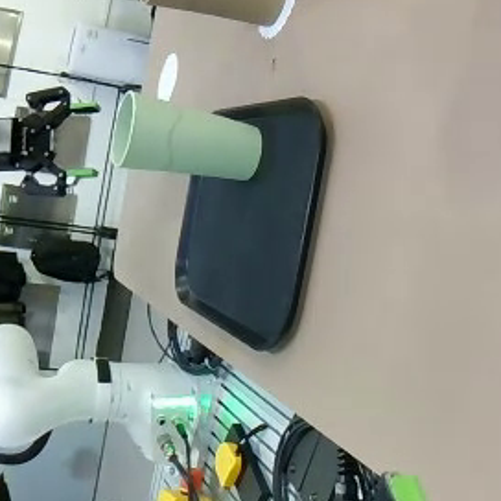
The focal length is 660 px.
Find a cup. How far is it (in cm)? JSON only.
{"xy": [161, 137], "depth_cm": 68.8}
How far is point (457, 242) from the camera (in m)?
0.437
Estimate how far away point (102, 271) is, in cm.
459.8
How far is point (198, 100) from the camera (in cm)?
96.6
